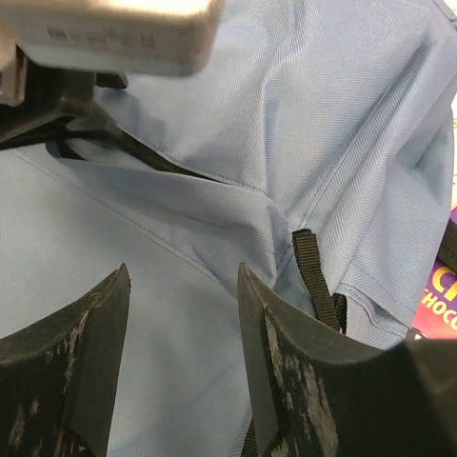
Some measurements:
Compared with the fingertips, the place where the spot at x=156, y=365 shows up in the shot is lower.
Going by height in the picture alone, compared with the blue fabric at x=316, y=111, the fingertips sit lower.
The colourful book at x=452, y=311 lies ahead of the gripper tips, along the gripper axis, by 1.9 cm.
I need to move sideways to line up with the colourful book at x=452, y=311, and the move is 15.3 cm to the right.
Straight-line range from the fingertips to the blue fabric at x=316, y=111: 11.2 cm.
